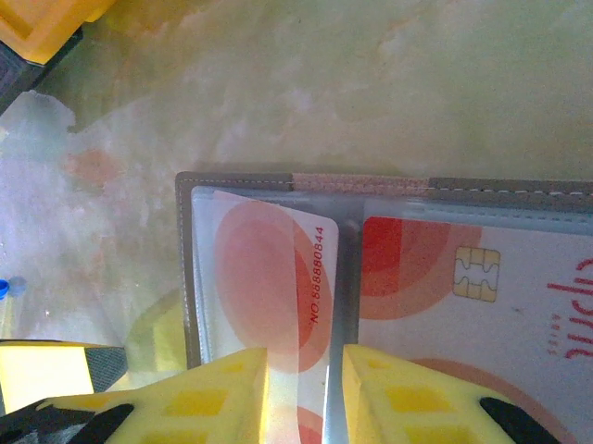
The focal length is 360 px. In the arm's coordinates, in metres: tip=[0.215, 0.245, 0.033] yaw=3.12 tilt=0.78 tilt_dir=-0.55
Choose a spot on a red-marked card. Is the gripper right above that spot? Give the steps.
Red-marked card: at (270, 277)
Going straight down, the gripper lands at: (332, 349)
Gap right in the image ≈ -0.023 m
Gap up in the image ≈ 0.017 m
Image right, in the arm's axes = (cos(yaw), sin(yaw)) = (cos(3.12), sin(3.12)) = (-1.000, 0.022)
Image up, in the arm's axes = (-sin(yaw), cos(yaw)) = (-0.022, -1.000)
Move = gap right · image right + gap up · image up = -0.023 · (-1.000, 0.022) + 0.017 · (-0.022, -1.000) = (0.023, -0.018) m
Target = tip + move = (0.215, 0.245) + (0.023, -0.018) = (0.238, 0.227) m
Length of the move = √(0.023² + (-0.018)²) = 0.029 m
Lined up (within 0.02 m)? 0.029 ≥ 0.02, so no
